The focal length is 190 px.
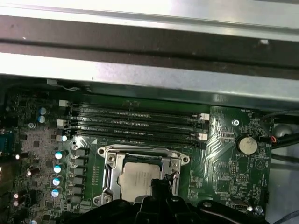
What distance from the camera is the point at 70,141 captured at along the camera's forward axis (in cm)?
21.0

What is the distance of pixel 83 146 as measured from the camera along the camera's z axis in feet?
0.69

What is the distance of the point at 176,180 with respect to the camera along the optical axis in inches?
7.98

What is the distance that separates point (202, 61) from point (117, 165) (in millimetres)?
170

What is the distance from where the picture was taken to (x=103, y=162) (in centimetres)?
20.9

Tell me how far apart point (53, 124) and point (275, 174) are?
0.27m

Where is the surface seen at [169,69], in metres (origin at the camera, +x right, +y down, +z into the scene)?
(0.006, -0.014, 0.058)

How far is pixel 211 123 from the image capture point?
0.21 meters

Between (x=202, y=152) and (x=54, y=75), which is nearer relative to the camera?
(x=54, y=75)

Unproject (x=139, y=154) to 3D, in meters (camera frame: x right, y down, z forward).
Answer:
(-0.010, 0.044, 0.203)

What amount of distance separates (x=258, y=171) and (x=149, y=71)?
0.21 meters

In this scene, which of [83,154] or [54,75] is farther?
[83,154]

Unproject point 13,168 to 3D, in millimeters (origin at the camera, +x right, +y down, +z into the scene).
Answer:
(-147, 58, 198)

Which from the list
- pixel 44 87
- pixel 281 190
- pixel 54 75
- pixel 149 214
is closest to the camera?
pixel 54 75

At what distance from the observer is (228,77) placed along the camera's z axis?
57 mm

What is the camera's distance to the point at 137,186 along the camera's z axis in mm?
201

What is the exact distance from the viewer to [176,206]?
0.10m

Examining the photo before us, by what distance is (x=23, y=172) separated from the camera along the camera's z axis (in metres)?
0.21

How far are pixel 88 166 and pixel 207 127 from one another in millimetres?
141

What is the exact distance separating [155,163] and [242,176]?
0.10m

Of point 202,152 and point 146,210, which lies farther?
point 202,152

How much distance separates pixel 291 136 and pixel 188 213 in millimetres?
196

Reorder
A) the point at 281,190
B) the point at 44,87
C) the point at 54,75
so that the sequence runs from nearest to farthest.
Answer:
the point at 54,75 < the point at 44,87 < the point at 281,190
